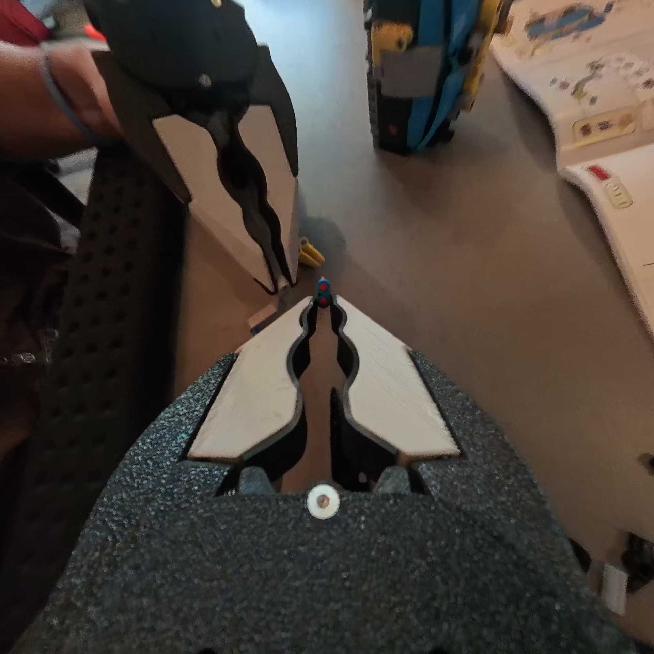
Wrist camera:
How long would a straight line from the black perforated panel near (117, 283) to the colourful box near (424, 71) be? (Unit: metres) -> 0.259
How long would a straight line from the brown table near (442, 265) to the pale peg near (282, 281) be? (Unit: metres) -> 0.110
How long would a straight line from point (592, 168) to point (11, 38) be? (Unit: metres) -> 3.446
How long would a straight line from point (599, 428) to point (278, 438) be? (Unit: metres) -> 0.175
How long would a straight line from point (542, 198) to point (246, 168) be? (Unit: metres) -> 0.197
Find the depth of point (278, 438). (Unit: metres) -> 0.067
